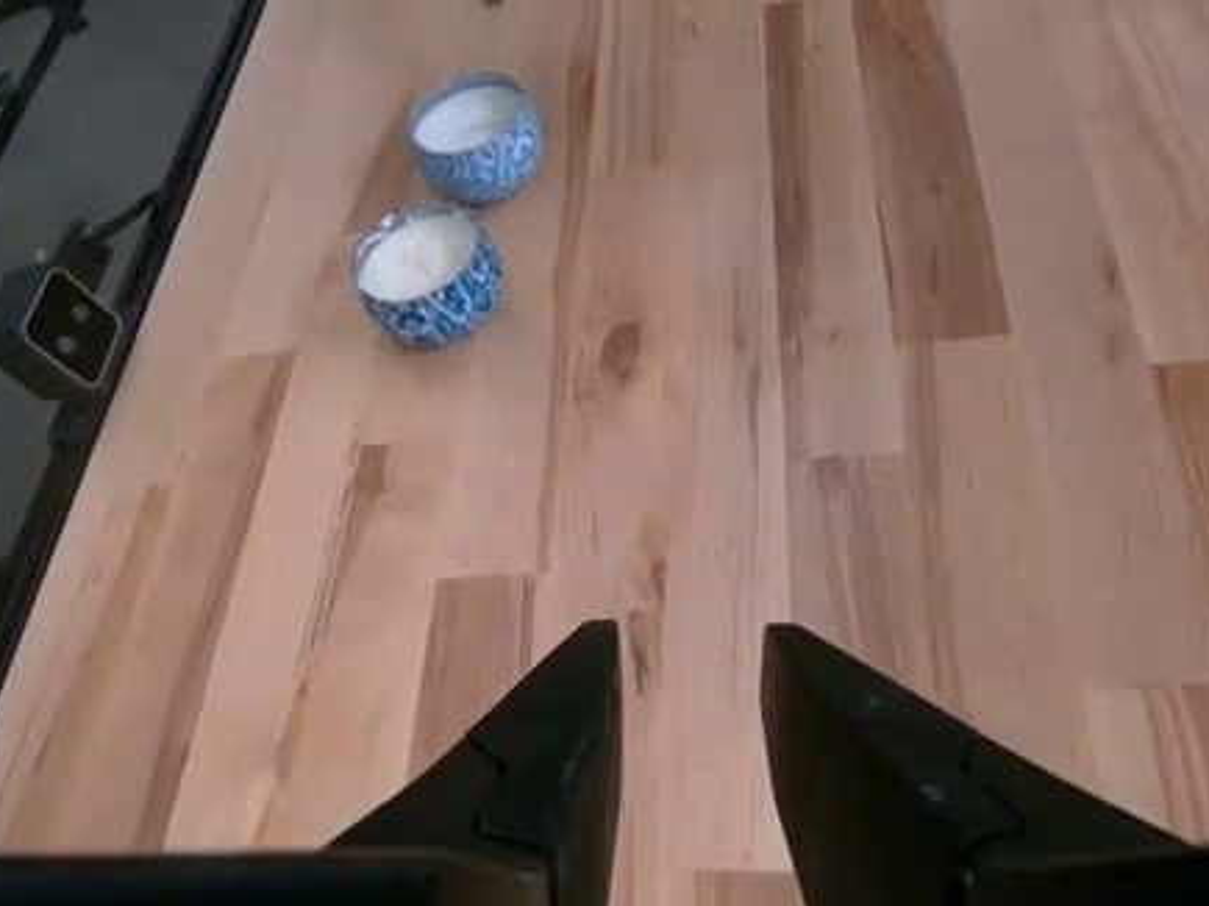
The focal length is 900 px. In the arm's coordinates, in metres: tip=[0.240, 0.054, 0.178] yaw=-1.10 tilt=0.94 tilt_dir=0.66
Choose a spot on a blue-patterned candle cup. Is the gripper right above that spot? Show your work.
Blue-patterned candle cup: at (476, 120)
Going straight down, the gripper lands at: (808, 892)
Offset right in the image: about -0.121 m
Offset up in the image: about 0.346 m
Image right, in the arm's axes = (cos(yaw), sin(yaw)) = (cos(-1.10), sin(-1.10)) = (0.454, -0.891)
Image up, in the arm's axes = (-sin(yaw), cos(yaw)) = (0.891, 0.454)
Move = offset right * image right + offset up * image up = -0.121 * (0.454, -0.891) + 0.346 * (0.891, 0.454) = (0.253, 0.265) m
Target = tip + move = (0.240, 0.054) + (0.253, 0.265) = (0.493, 0.319) m
Distance to move = sqrt(0.253^2 + 0.265^2) = 0.366 m
Lined up (within 0.02 m)? 0.366 >= 0.02, so no
